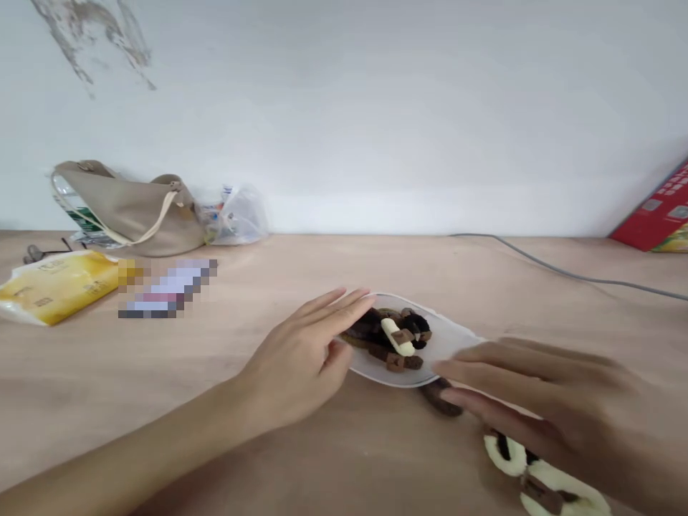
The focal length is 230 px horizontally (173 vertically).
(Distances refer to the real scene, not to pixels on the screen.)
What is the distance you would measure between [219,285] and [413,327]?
329mm

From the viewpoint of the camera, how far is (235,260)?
452 mm

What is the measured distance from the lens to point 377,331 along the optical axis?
0.26m

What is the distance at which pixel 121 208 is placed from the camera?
36.3cm

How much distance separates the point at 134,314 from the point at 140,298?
0.03 metres

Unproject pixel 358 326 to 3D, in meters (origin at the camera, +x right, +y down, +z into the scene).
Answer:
(0.016, 0.104, 0.260)

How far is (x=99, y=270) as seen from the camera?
35.4 centimetres

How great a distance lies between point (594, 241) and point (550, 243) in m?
0.11

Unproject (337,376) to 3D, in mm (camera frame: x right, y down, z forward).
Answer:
(-5, 106, 153)

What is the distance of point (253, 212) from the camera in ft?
1.62

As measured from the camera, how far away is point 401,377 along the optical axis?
21.4 cm

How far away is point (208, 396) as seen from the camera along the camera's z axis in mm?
143

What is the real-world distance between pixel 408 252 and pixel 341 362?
385 millimetres

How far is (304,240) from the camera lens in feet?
1.81

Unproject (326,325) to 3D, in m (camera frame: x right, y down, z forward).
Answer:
(-0.013, 0.065, 0.163)

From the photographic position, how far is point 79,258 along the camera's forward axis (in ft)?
1.15
